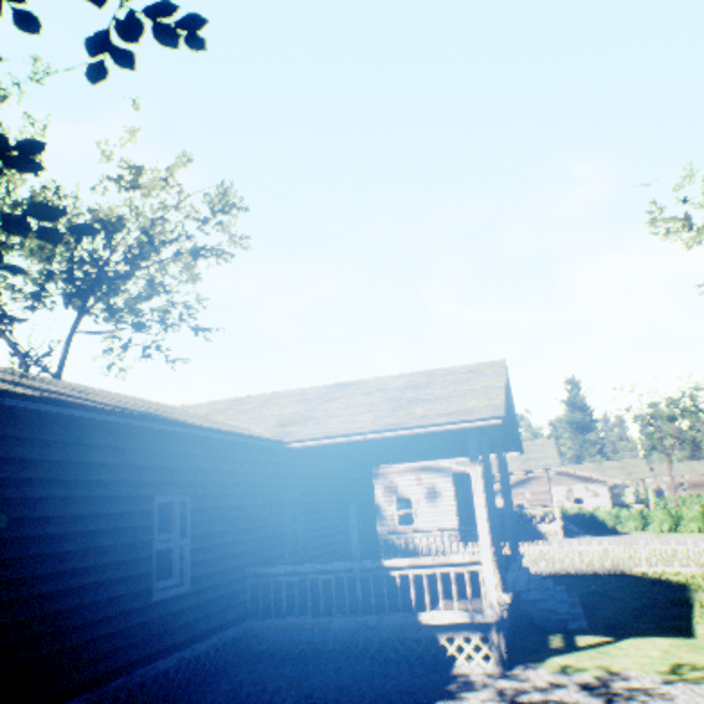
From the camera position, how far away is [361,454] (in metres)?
16.3

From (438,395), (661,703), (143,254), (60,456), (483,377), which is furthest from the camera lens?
(143,254)

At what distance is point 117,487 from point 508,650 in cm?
803

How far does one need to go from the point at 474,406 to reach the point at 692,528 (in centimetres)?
4372

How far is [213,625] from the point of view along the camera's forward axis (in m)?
10.6

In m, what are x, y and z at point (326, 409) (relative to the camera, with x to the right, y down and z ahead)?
(-0.59, 1.40, 13.88)

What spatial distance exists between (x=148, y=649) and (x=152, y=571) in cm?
110

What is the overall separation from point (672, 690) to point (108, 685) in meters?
8.37

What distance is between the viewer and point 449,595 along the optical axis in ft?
42.7

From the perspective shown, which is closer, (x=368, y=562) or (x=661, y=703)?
(x=661, y=703)

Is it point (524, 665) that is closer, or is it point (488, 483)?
point (524, 665)

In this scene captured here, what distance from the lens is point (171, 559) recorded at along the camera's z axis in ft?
40.7

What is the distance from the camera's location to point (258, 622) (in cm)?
1147

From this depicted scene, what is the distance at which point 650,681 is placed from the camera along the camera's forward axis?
365 inches

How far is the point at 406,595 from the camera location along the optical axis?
534 inches

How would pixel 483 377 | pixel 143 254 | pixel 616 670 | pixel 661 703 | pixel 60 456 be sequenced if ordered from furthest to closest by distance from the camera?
pixel 143 254
pixel 483 377
pixel 616 670
pixel 661 703
pixel 60 456

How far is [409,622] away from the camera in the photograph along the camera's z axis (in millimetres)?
10522

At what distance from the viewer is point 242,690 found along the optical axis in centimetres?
932

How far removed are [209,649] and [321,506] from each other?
20.3 ft

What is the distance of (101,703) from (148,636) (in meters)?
1.06

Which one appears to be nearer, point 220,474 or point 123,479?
point 123,479

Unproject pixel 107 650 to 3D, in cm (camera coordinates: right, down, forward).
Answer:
(-336, 413, 809)

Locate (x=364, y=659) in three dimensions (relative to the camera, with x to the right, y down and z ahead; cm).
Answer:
(25, 568, 1063)
